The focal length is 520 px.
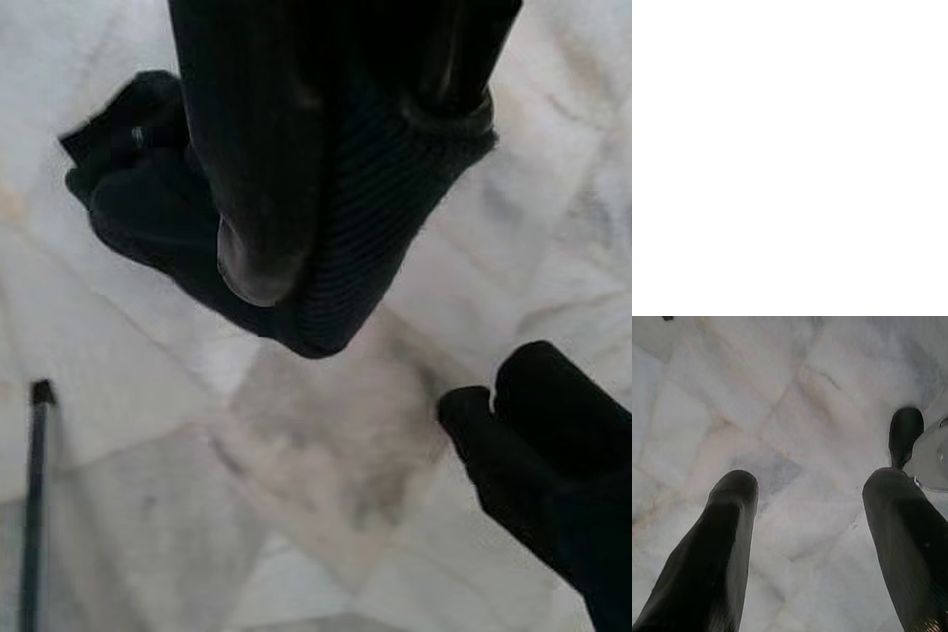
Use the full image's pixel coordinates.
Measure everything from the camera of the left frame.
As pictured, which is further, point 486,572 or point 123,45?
point 486,572

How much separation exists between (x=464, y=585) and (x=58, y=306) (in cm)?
73.1

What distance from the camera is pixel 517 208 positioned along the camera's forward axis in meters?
0.70

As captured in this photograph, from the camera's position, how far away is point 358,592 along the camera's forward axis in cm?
79.9

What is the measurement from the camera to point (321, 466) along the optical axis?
0.74m

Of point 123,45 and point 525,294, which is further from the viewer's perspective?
point 525,294

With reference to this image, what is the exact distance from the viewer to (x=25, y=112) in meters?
0.59

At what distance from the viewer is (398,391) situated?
2.393ft

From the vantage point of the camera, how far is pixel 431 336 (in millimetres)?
717

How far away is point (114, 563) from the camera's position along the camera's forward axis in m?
0.73

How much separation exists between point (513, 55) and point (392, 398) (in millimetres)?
467

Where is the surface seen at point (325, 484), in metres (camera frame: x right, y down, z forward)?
(0.014, 0.239, 0.746)

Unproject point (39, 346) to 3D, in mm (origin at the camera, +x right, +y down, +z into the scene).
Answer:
(-345, 38, 641)

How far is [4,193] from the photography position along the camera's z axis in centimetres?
59.9

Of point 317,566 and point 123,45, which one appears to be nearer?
point 123,45

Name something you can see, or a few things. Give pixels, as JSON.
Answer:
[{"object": "ribbed cuff", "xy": [406, 185]}]

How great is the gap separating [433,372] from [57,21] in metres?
0.62

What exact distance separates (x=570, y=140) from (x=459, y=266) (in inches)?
8.62
